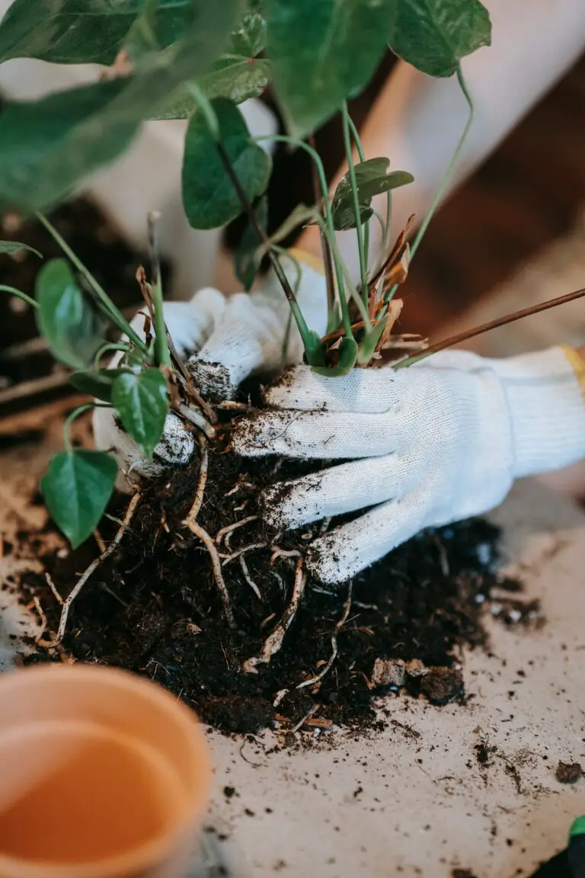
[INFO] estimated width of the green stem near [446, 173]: 0.004 meters.
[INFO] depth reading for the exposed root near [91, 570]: 0.645 meters.
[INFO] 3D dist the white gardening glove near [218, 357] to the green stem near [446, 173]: 0.177 meters.
